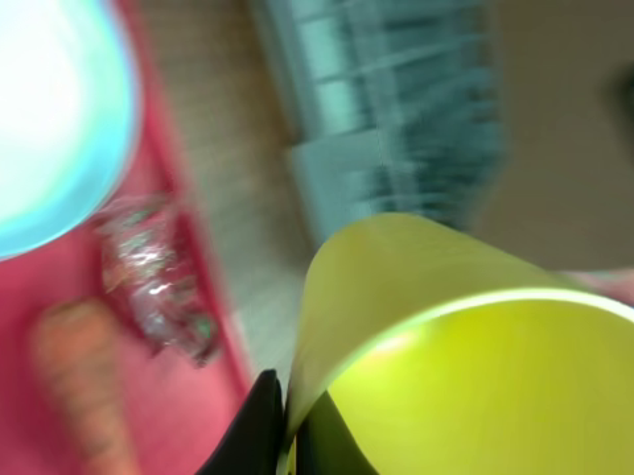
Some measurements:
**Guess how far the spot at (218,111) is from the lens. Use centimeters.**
34.3

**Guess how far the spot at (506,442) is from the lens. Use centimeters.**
11.4

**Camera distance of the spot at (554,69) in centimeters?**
71.0

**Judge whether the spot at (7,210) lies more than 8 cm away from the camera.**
yes

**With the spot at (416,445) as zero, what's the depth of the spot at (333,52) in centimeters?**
24.8

